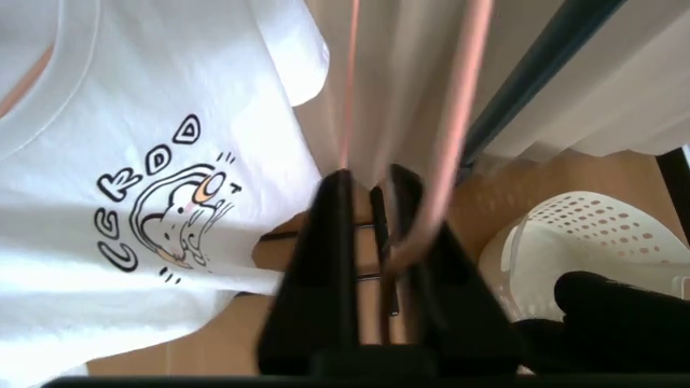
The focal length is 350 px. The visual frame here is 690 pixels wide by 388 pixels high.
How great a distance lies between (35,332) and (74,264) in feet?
0.21

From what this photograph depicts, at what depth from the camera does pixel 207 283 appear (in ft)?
1.38

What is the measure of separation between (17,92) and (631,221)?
1.11 meters

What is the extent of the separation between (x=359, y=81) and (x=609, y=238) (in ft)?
2.77

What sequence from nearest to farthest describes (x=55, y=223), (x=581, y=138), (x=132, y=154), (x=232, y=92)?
(x=55, y=223)
(x=132, y=154)
(x=232, y=92)
(x=581, y=138)

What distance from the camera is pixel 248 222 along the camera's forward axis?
64.8 cm

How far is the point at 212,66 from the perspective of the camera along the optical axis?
30.5 centimetres

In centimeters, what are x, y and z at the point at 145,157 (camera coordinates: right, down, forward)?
(-17.0, -3.2, 30.0)

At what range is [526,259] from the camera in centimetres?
109.8

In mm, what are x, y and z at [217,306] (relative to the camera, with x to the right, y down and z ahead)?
(-223, 199, 622)

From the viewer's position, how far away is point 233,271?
523mm

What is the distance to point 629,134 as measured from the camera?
101.7cm

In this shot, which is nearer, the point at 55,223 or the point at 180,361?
the point at 55,223

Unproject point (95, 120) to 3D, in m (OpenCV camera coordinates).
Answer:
(-0.168, -0.051, 0.237)

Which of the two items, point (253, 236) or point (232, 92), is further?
point (253, 236)

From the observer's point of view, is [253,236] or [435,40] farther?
[253,236]

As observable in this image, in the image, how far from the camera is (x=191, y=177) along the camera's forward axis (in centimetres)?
38.2

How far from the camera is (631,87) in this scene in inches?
27.82

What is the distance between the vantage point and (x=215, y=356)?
105.4cm

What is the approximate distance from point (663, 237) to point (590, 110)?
1.119 ft

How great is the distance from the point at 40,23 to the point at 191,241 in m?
0.33

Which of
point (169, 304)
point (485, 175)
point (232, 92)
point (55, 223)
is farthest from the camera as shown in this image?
point (485, 175)

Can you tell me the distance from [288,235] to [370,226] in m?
0.27
